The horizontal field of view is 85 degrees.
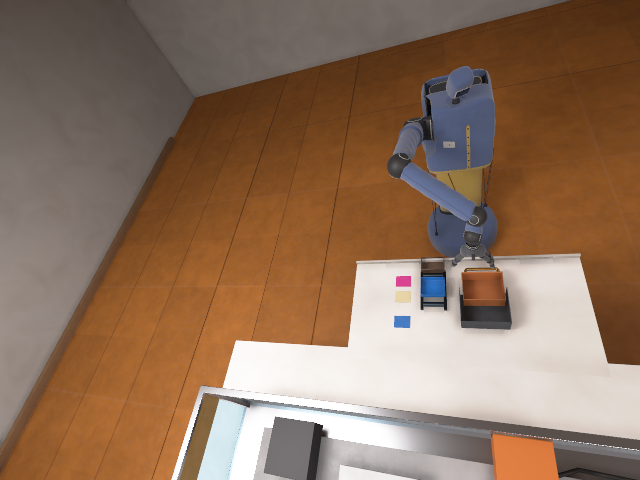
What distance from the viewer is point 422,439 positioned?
63.05 inches

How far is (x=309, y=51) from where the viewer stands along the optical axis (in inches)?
207.93

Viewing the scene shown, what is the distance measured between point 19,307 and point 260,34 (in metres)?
4.667

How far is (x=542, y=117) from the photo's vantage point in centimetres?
342.9

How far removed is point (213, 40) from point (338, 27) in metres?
1.966

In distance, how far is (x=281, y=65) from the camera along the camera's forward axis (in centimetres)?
554.8

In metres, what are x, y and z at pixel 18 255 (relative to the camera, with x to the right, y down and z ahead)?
(-3.185, 0.164, 3.661)

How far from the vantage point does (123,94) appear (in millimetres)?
4949

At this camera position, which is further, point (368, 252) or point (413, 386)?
point (368, 252)

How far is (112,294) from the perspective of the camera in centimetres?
420.4

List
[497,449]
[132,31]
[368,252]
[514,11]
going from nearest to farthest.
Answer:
[497,449]
[368,252]
[514,11]
[132,31]

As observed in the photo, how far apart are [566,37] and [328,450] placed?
484.1 cm

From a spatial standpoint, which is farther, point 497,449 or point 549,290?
point 549,290

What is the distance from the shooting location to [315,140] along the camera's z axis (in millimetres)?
4464

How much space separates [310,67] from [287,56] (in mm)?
389

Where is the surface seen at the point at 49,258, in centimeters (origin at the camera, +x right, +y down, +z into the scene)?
(-307.3, 21.0, 393.7)

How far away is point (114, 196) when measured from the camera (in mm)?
4731

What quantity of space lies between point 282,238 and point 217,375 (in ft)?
4.853

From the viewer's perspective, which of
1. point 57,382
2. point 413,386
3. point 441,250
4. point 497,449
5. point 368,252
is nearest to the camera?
point 497,449

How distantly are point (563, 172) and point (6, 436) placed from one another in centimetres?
586.4

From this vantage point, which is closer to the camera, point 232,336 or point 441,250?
point 441,250

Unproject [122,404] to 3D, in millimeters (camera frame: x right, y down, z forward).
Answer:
(-1882, 1568, 3303)

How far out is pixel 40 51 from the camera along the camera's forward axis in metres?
3.968
